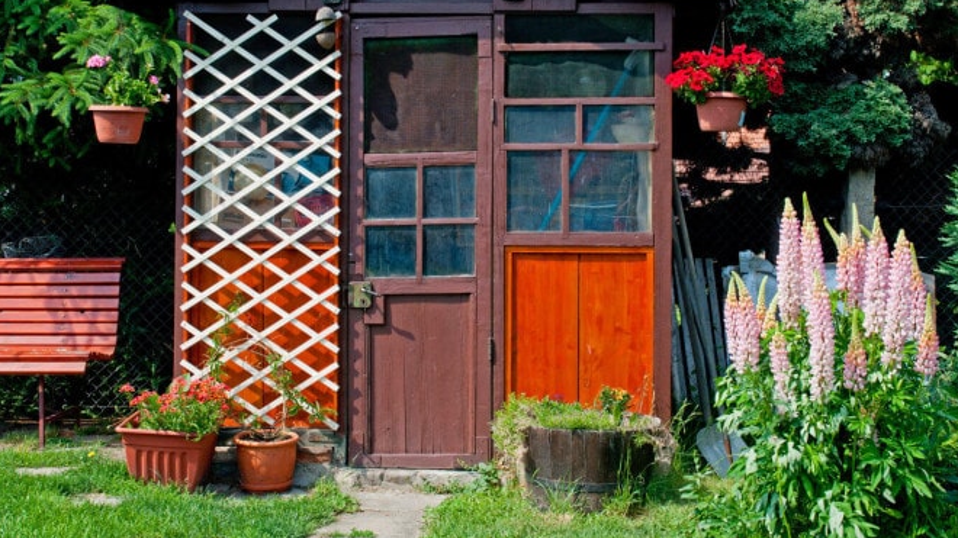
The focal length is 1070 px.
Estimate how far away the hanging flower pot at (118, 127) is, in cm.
667.2
